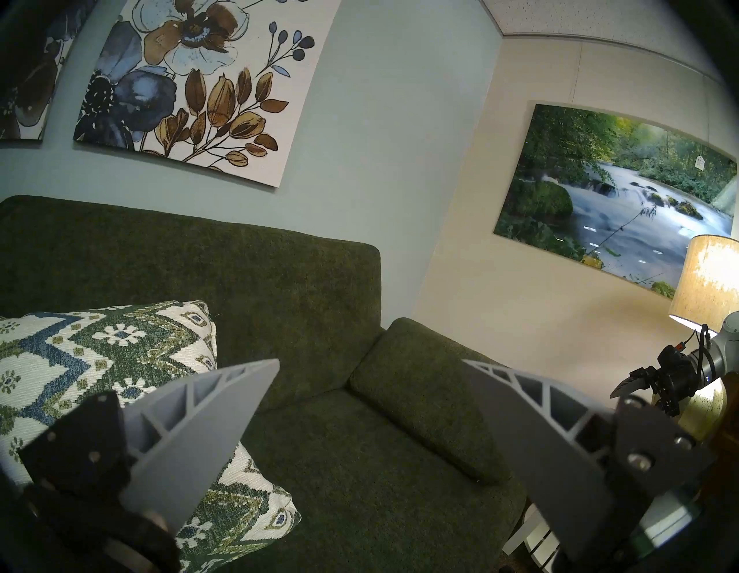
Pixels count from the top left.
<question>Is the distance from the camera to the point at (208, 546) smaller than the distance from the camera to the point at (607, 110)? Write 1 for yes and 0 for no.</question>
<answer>1</answer>
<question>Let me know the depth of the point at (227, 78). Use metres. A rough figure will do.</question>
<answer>0.68</answer>
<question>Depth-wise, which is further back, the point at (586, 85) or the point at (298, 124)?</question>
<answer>point at (586, 85)</answer>
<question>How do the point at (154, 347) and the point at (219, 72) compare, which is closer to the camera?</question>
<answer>point at (154, 347)</answer>
